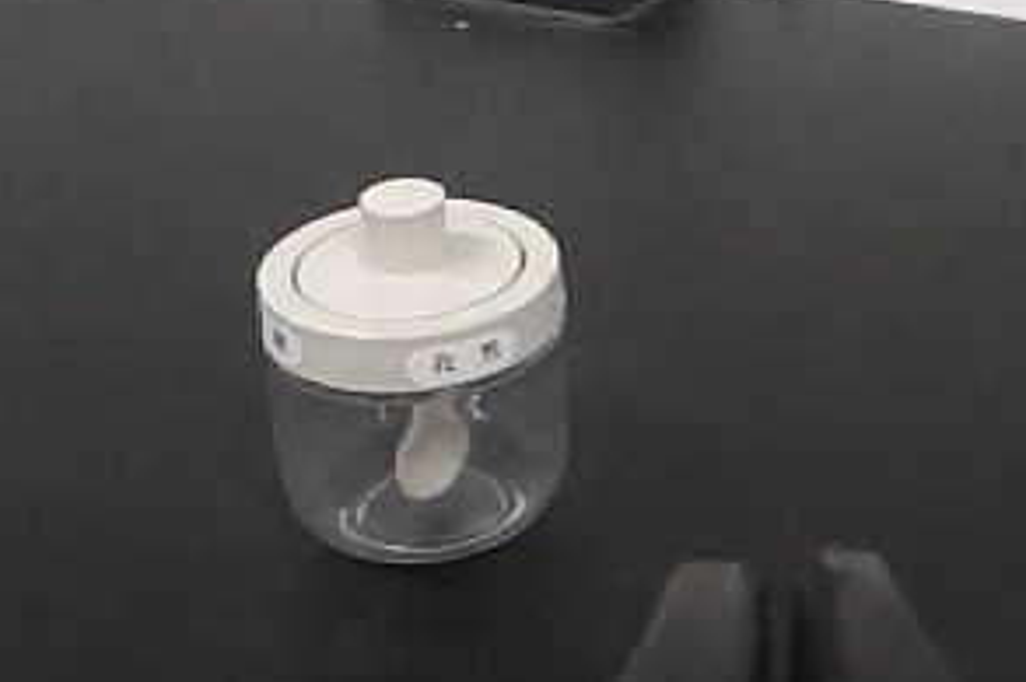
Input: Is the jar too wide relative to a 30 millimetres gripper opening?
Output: Yes
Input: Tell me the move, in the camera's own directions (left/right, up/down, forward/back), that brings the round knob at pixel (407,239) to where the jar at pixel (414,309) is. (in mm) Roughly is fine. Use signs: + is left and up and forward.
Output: -4, -18, -9
